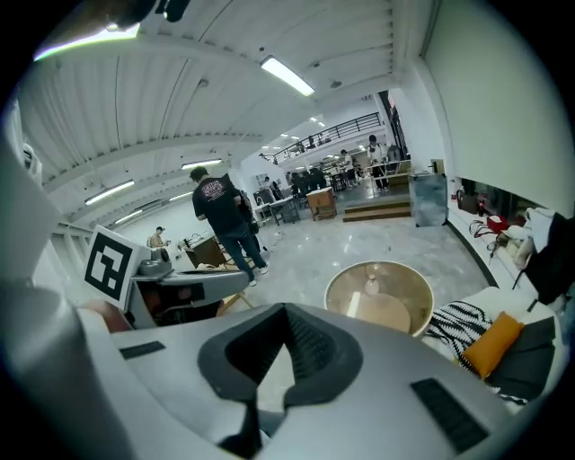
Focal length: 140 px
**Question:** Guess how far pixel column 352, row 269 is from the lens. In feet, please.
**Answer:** Depth: 2.9 feet.

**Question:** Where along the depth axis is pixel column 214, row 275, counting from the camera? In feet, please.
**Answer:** 0.5 feet or so.

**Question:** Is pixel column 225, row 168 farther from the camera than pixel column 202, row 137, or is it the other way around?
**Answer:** That would be pixel column 225, row 168.

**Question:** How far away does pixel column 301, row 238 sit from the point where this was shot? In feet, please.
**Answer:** I'd estimate 9.4 feet.

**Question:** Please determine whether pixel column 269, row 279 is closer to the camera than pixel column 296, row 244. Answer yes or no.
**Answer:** yes

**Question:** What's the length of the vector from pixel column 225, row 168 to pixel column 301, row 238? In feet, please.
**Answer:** Somewhere around 14.4 feet.

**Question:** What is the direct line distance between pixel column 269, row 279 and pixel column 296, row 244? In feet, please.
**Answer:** The distance is about 3.3 feet.

